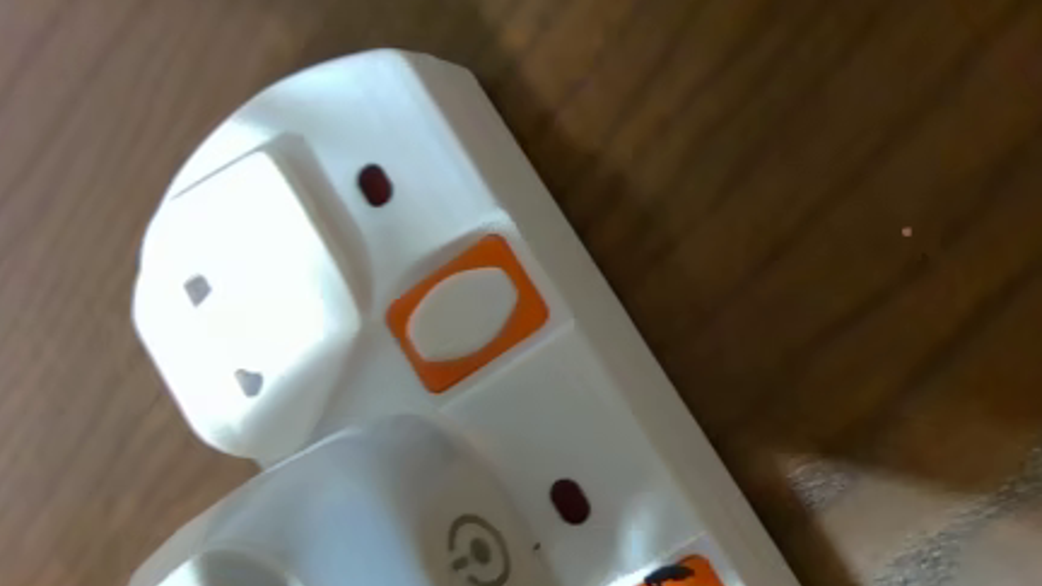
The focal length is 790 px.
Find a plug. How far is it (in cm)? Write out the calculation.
Pixel: (242, 300)
Endpoints: (181, 191), (312, 427)
Size in pixels = √((312 − 181)² + (427 − 191)²) = 270 px
Actual size ≈ 4.6 cm
Distance from the camera = focal length × actual size ÷ size in pixels = 790 × 4.6 ÷ 270 = 13.5 cm
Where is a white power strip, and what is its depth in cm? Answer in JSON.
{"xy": [360, 227], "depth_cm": 11.8}
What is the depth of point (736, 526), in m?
0.117
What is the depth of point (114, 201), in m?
0.183
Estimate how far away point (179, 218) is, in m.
0.131
